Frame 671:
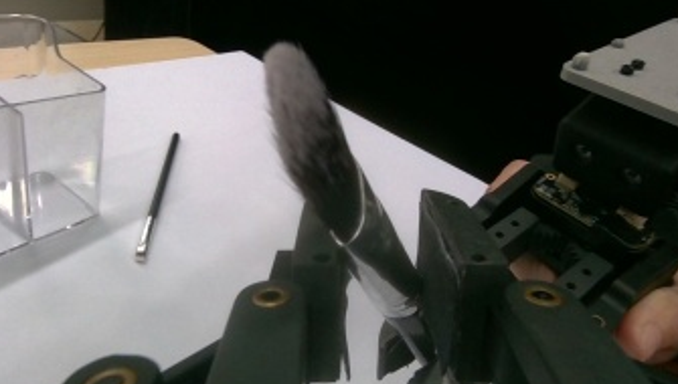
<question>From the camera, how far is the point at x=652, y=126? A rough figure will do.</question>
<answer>15 cm</answer>
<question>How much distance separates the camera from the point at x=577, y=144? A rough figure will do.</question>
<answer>17 cm</answer>
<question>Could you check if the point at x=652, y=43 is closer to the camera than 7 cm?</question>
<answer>no</answer>
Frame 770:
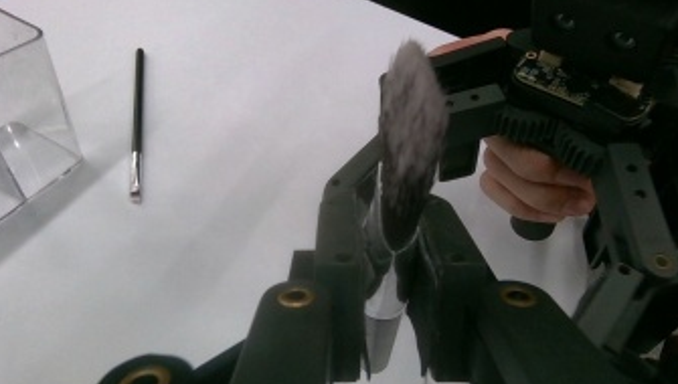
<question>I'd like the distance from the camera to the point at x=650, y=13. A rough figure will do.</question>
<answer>14 cm</answer>
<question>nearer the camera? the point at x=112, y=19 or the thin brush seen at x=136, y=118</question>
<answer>the thin brush seen at x=136, y=118</answer>
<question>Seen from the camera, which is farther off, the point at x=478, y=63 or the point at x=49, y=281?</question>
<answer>the point at x=49, y=281</answer>
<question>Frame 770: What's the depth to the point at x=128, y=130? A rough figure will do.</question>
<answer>29 cm</answer>
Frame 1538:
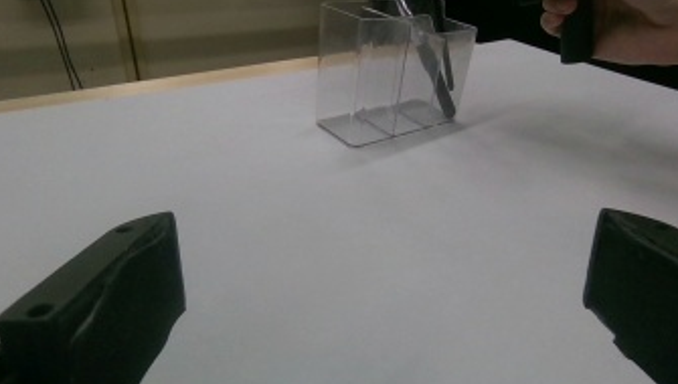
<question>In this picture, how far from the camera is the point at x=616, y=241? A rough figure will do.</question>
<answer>8 cm</answer>
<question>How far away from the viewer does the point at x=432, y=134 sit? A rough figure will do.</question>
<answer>39 cm</answer>
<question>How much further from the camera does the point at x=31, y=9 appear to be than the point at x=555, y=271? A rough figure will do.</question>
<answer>93 cm</answer>
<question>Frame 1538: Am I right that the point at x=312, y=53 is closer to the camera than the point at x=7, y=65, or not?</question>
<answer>no</answer>
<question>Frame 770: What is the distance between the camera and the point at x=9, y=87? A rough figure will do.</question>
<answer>20 cm</answer>
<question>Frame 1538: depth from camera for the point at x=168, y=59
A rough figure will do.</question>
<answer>148 cm</answer>
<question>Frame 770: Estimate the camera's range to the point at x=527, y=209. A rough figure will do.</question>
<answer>22 cm</answer>
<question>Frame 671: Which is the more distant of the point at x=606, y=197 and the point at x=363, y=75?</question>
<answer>the point at x=363, y=75</answer>
